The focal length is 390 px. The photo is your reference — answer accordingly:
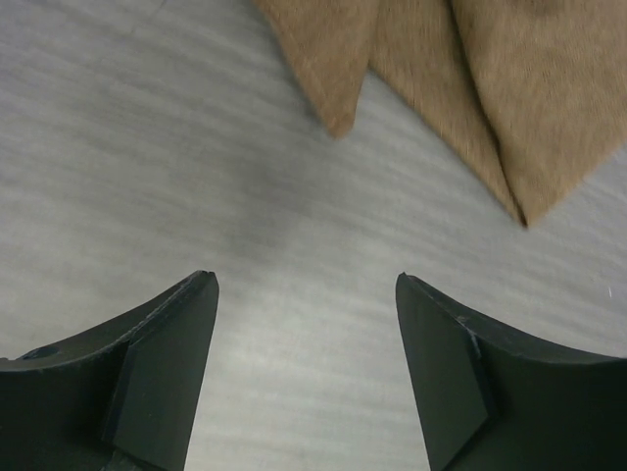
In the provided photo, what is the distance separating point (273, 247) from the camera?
7.95 inches

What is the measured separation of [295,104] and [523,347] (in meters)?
0.152

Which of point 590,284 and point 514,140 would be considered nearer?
point 514,140

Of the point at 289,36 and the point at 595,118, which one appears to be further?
the point at 595,118

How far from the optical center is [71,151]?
0.562 feet

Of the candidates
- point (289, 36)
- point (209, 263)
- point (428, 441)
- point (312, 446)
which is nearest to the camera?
point (428, 441)

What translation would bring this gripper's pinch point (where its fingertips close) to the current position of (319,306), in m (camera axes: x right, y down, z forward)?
(0.006, 0.020, 0.065)

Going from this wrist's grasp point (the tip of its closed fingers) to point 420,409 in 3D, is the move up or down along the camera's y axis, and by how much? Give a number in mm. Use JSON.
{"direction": "down", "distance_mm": 36}

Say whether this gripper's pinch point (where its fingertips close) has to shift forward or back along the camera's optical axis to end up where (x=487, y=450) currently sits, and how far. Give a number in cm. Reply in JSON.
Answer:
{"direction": "back", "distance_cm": 7.2}

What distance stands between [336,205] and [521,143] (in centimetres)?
10.2

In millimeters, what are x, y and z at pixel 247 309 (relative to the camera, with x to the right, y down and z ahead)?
(-36, 38, 205)

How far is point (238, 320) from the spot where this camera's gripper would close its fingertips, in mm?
72

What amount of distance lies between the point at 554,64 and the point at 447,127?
56mm

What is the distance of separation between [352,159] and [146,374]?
0.148m

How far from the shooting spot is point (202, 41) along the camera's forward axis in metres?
0.175

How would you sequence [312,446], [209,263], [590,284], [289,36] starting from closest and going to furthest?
[289,36] < [209,263] < [312,446] < [590,284]

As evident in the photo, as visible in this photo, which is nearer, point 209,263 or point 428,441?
point 428,441

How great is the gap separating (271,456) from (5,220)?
0.188 metres

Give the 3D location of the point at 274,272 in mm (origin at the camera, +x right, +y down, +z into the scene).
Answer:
(-21, 18, 205)

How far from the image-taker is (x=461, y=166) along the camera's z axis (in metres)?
0.217

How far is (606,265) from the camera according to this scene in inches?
10.10

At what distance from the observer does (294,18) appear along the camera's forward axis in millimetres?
173

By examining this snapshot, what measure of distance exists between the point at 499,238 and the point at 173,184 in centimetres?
18.8

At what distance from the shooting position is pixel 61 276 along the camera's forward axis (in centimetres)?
18.1

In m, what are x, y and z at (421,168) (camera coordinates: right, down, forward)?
(0.059, -0.038, 0.212)

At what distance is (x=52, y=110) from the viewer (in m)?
0.166

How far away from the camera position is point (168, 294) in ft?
0.386
